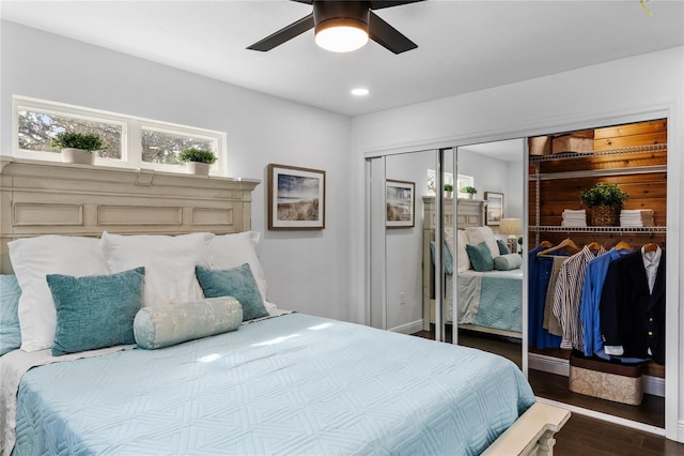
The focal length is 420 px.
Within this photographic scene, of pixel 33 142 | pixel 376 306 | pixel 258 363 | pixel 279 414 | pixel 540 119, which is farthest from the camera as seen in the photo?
pixel 376 306

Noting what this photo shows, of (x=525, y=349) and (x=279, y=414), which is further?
(x=525, y=349)

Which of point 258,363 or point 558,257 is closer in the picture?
point 258,363

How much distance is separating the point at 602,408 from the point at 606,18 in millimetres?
2678

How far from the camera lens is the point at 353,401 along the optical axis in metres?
1.54

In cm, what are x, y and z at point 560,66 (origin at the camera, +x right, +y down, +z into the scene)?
(161, -118, 311)

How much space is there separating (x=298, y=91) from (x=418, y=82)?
3.42 feet

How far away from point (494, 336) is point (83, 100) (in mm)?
3578

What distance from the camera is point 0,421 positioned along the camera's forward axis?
191 cm

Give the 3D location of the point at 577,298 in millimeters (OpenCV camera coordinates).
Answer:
(1886, 560, 3379)

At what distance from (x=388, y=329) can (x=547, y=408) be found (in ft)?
8.05

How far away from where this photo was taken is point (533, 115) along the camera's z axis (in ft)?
11.0

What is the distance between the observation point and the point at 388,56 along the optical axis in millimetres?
2945

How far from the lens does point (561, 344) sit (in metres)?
3.45

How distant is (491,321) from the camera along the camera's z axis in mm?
3662

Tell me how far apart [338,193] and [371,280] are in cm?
101

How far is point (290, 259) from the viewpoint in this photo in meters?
4.02

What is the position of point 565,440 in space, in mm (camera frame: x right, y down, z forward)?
(1460, 1384, 2754)

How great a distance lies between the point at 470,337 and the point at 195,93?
3106 mm

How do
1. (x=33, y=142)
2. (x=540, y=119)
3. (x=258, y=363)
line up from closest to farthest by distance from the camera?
(x=258, y=363)
(x=33, y=142)
(x=540, y=119)

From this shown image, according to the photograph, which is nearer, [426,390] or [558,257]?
[426,390]

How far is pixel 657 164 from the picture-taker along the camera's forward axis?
10.2 feet

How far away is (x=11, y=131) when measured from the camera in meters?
2.47
